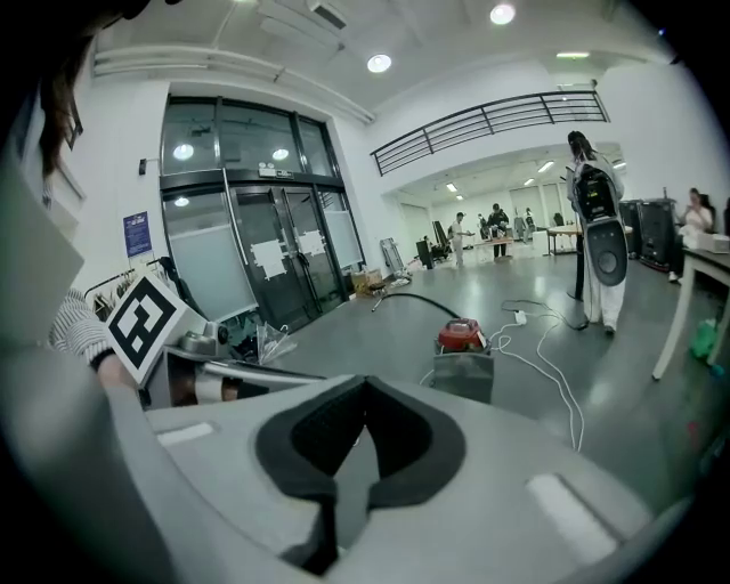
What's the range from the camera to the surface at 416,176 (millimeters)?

2951 mm

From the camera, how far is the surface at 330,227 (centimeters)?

278.4 cm

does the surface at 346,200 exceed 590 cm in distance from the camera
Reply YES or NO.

NO

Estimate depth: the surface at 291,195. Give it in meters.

2.281 m

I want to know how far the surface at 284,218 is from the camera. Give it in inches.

88.1 in

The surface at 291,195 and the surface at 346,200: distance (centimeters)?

110.9 cm

